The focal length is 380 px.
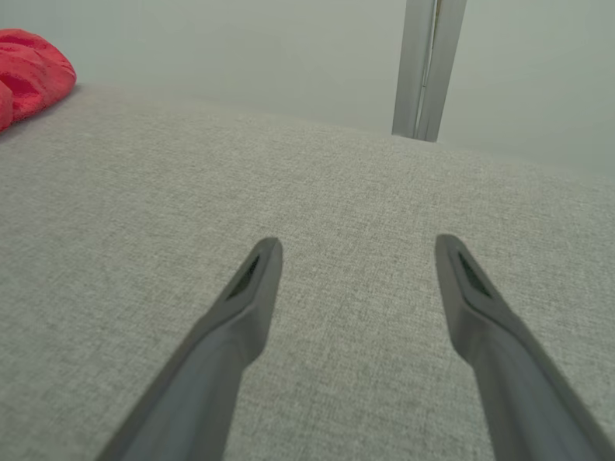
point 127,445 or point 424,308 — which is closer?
point 127,445

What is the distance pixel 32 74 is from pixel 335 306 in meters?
0.316

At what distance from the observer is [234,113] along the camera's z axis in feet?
1.133

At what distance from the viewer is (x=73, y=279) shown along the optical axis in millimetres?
169

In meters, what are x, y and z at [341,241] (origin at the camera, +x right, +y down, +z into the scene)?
(0.017, 0.005, 0.186)

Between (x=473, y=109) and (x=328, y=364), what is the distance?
20.51 inches

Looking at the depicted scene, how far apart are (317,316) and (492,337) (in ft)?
0.283

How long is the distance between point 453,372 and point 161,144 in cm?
23.4

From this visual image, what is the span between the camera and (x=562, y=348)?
0.452 feet

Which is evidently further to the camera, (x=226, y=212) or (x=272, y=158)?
(x=272, y=158)

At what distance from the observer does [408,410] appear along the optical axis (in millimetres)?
122

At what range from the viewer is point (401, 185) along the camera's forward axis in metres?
0.230

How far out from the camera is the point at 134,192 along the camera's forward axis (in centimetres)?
22.2

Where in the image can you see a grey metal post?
[423,37]

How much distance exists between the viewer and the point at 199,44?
66.7 cm

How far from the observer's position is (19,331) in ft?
0.490

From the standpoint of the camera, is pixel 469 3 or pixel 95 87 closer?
pixel 95 87

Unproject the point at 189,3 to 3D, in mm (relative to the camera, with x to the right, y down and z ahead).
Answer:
(-194, -373, 631)
